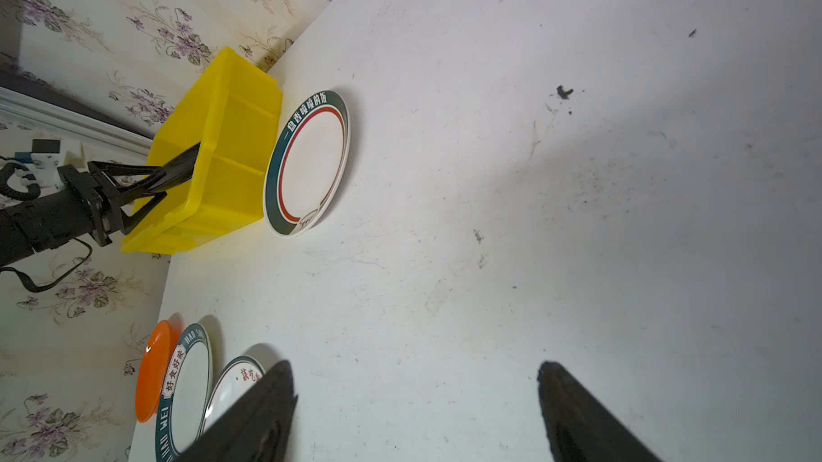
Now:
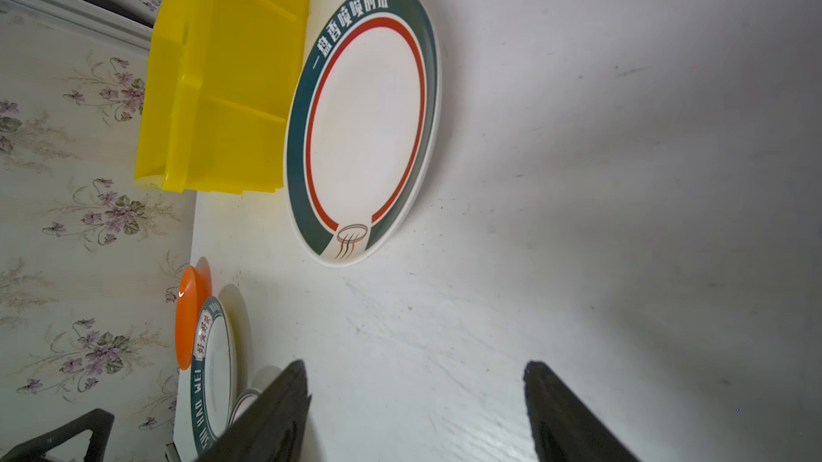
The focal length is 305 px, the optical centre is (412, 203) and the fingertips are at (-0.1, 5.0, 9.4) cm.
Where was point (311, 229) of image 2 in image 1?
[281, 225]
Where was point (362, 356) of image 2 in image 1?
[316, 287]
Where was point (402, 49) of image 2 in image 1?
[334, 120]
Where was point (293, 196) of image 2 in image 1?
[269, 210]
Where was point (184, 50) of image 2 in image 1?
[205, 129]
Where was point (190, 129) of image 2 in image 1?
[205, 173]
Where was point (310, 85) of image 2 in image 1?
[283, 146]
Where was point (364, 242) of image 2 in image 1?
[314, 218]
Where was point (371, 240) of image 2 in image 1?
[318, 215]
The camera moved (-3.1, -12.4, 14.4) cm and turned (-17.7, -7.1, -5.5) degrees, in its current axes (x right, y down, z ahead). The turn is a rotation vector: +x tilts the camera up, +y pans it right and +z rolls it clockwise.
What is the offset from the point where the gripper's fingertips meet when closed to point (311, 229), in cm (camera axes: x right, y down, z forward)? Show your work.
In image 1: (281, 225)
Lens distortion: small
Without the rotation = (281, 225) rotated by (17.7, 7.1, 5.5) degrees = (324, 120)
Shift in y = 120 − 229 = -109 px
Pixels from centre = 120 − 203 = -83 px
Depth = (focal length × move down − pixels from centre × move ahead) ÷ shift = (305 × (-12.4) − (-83) × 14.4) ÷ (-109) = (-3782 − (-1195.2)) ÷ (-109) = -2586.8 ÷ (-109) = 23.7 cm
Right of the camera = (x − centre x) × depth ÷ focal length = (311 − 412) × 23.7 ÷ 305 = -7.8 cm
Down from the camera = (y − centre y) × depth ÷ focal length = (229 − 203) × 23.7 ÷ 305 = 2.0 cm
From the fingertips = (right, down, depth) − fingertips = (-7.8, 2.0, 23.7) − (-0.1, 5.0, 9.4) = (-7.7, -3.0, 14.3) cm
Between the fingers? no
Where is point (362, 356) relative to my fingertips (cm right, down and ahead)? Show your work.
In image 1: (316, 287)
Lens distortion: small
Without the rotation = (316, 287) rotated by (17.7, 7.1, 5.5) degrees = (356, 183)
Shift in y = 183 − 356 = -173 px
Pixels from centre = 183 − 203 = -20 px
Depth = (focal length × move down − pixels from centre × move ahead) ÷ shift = (305 × (-12.4) − (-20) × 14.4) ÷ (-173) = (-3782 − (-288)) ÷ (-173) = -3494 ÷ (-173) = 20.2 cm
Right of the camera ≈ -3.3 cm
Down from the camera ≈ 9.5 cm
From the fingertips = (right, down, depth) − fingertips = (-3.3, 9.5, 20.2) − (-0.1, 5.0, 9.4) = (-3.2, 4.5, 10.8) cm
Between the fingers? no
